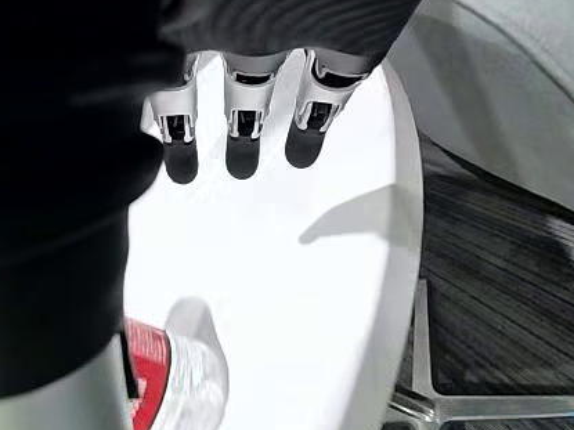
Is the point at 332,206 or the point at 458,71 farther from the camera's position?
the point at 458,71

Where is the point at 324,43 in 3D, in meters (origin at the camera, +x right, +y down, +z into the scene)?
(0.007, -0.033, 0.083)

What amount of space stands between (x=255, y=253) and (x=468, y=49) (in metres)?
0.208

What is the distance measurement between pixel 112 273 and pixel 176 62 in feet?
0.108

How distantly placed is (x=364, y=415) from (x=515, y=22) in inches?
10.45

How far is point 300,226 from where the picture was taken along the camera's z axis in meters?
0.229

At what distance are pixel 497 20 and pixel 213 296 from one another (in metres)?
0.258

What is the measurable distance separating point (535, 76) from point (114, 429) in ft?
1.105

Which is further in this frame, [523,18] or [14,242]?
[523,18]

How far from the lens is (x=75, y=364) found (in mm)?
60

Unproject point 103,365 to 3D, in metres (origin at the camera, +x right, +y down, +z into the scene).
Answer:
(-0.030, 0.025, 0.065)

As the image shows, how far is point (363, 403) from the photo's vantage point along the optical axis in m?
0.176

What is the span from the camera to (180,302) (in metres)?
0.278

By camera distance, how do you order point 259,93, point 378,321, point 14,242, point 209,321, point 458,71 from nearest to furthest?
point 14,242
point 259,93
point 378,321
point 209,321
point 458,71

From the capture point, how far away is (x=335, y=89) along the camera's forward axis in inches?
4.45

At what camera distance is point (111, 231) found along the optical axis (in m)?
0.057

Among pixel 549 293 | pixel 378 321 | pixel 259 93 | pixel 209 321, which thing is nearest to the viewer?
pixel 259 93

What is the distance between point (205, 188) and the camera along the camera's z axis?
1.037ft

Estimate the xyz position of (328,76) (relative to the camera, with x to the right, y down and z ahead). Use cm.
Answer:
(1.0, -3.4, 10.4)

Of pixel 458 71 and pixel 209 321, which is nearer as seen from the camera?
pixel 209 321

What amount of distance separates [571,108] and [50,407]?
0.377 meters

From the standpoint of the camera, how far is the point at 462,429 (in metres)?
0.687

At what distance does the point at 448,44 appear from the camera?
1.047 ft
